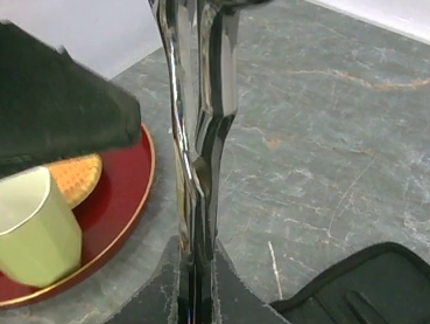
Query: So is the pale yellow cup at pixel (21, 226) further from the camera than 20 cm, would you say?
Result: Yes
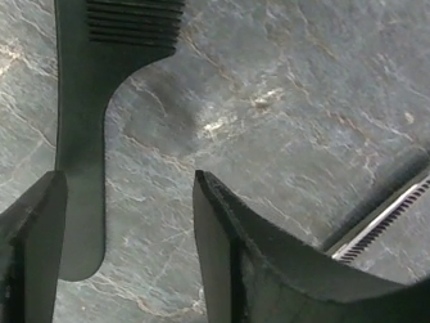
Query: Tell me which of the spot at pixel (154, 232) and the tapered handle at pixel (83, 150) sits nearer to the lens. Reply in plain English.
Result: The tapered handle at pixel (83, 150) is the nearer one.
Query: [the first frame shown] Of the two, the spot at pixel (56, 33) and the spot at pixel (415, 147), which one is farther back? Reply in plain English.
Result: The spot at pixel (56, 33) is the farther one.
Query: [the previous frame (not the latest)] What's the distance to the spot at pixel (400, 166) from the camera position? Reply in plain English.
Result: I'd say 48.3 cm.
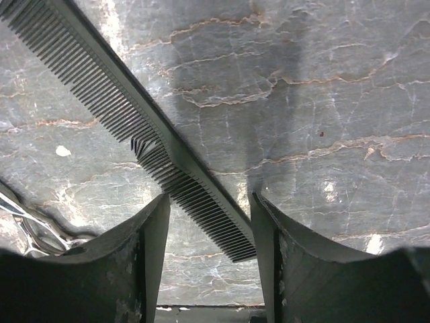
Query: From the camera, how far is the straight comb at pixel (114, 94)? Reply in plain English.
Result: The straight comb at pixel (114, 94) sits about 11.7 cm away.
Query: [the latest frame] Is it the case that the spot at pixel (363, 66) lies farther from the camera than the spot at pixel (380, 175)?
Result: No
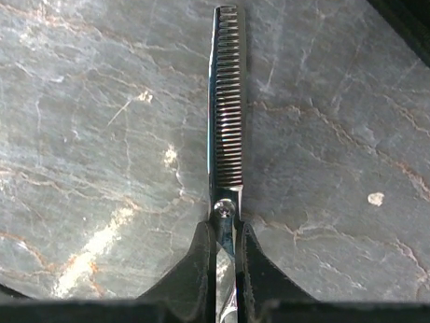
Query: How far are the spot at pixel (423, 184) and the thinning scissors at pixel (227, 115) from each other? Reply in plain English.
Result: roughly 8.3 cm
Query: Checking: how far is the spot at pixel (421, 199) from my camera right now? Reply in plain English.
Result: Maybe 14.3 cm.
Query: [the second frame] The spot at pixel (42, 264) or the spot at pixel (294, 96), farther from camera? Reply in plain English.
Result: The spot at pixel (294, 96) is more distant.
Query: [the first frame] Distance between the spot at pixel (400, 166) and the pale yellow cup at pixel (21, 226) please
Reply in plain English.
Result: I'd say 37.3 cm.
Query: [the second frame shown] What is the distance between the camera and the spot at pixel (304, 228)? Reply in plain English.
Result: Approximately 18.9 cm.
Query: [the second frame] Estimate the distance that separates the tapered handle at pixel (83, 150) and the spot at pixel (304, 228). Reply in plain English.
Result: Approximately 8.5 cm.
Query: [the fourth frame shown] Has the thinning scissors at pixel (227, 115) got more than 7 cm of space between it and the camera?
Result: Yes
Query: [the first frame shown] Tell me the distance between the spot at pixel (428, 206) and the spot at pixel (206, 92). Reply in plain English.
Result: Looks like 41.7 cm.
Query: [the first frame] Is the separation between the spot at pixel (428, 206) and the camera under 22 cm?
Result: No
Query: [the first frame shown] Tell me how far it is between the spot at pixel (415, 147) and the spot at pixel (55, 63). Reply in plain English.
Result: About 45.5 cm apart.
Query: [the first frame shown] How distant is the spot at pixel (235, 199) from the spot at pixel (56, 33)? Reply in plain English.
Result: Best guess: 36.6 cm.
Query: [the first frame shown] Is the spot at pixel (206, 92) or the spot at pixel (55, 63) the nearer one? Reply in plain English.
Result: The spot at pixel (206, 92) sits closer.
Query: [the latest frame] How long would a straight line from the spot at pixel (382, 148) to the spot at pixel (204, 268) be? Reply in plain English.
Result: I'd say 8.2 cm.
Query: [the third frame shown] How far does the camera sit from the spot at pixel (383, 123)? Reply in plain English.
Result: 12.4 cm.
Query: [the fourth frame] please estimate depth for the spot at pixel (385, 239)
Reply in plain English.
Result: Roughly 15.5 cm from the viewpoint.
